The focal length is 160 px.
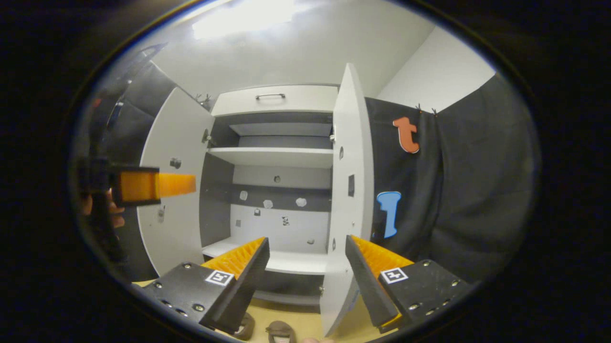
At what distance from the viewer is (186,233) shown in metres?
0.370

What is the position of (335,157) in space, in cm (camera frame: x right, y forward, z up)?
(8.3, 43.6, 5.6)

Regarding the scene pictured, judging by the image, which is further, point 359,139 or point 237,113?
point 237,113

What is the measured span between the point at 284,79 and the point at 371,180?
214.0 centimetres

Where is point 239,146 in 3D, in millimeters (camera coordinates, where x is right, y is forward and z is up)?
(-365, 771, 180)

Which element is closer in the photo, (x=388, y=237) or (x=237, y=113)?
(x=237, y=113)

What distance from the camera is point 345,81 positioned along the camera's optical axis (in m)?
0.283

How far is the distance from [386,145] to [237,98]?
2.632ft

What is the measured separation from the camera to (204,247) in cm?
46.9

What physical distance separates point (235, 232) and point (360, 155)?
784mm

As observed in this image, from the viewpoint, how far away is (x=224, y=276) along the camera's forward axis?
0.207 ft

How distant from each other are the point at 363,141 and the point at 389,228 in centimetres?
74.8

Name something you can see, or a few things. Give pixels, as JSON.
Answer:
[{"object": "shoes", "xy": [279, 329]}]

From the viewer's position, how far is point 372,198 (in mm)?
193

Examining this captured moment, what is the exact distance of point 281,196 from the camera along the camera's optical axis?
0.741 metres

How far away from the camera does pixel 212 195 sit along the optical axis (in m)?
0.574

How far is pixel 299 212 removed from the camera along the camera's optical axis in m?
0.728
